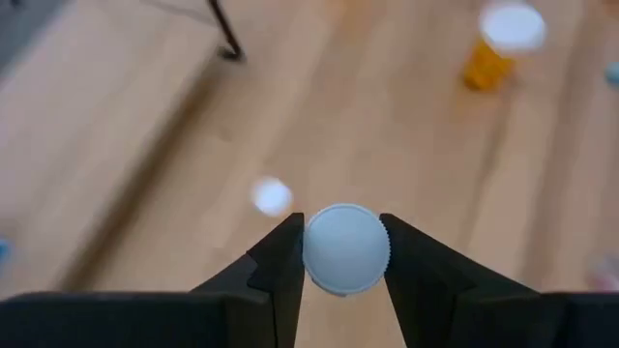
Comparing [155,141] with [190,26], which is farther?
[190,26]

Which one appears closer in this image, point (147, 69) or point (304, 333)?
point (304, 333)

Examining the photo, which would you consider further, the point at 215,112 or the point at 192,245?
the point at 215,112

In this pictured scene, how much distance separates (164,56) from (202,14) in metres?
0.110

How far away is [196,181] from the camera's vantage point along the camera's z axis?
12.06 inches

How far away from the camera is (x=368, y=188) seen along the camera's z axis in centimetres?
28.4

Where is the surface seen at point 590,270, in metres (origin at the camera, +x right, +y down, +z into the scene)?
(0.215, 0.072, 0.240)

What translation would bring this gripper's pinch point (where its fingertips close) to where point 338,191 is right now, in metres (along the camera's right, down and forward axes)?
(0.014, -0.006, 0.176)

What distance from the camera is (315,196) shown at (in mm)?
287

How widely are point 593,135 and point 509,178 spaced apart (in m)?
0.085

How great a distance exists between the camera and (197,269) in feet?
0.913

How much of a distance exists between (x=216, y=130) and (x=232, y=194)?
74mm

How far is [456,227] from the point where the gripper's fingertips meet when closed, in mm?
191

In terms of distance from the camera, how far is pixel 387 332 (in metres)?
0.244

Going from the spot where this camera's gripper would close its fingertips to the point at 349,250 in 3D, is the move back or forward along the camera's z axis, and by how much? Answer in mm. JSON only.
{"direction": "back", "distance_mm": 18}

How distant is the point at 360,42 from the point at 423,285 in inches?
12.40

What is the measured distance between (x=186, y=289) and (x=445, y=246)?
0.255 m

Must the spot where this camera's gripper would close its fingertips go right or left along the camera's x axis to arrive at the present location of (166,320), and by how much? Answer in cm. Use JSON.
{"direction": "left", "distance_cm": 2.7}

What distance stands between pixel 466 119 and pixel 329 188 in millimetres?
145

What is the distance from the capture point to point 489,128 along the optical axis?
28.7cm

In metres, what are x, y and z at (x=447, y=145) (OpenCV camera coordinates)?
(0.124, -0.029, 0.287)

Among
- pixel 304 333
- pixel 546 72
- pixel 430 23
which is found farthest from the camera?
pixel 430 23

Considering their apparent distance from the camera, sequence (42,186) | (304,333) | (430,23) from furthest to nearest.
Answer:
(430,23) > (42,186) > (304,333)

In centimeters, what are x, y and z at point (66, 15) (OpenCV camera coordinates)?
(-26.8, -17.6, 33.9)

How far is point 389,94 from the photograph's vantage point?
0.312m

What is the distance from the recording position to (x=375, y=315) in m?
0.249

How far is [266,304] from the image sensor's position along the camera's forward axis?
56 mm
